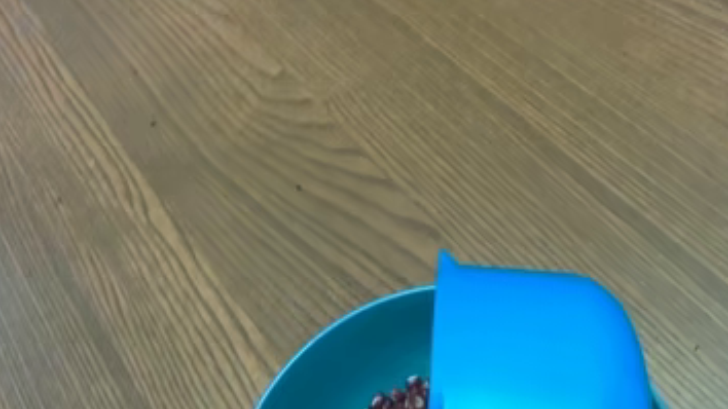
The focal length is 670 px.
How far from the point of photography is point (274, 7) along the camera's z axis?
54.0cm

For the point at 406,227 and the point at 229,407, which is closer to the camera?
the point at 229,407

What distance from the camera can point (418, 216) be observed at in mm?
406

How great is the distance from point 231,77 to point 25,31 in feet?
0.69

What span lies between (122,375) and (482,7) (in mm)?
340

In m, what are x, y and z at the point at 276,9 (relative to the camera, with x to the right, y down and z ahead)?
(-0.065, -0.150, 0.538)

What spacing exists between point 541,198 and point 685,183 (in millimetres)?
84

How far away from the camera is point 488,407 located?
0.347 ft

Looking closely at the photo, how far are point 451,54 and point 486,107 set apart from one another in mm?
55

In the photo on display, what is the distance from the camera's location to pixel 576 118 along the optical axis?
0.41m

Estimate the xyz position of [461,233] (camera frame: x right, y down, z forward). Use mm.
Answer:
(59, 17, 392)

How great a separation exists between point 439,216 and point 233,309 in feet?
0.44

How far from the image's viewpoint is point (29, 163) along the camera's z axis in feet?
1.70

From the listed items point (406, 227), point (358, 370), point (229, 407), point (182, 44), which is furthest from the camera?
point (182, 44)

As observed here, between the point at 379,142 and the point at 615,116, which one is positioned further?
the point at 379,142

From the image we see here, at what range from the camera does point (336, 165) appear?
17.46 inches

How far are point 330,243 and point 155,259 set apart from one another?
0.12m

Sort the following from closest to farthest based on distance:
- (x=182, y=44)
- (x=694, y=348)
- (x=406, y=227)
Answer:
(x=694, y=348), (x=406, y=227), (x=182, y=44)

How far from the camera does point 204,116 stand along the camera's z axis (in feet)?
1.63

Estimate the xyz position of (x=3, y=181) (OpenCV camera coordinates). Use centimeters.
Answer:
(-25.6, -1.5, 51.6)

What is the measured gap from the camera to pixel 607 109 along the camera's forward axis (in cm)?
41.0

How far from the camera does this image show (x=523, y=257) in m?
0.37
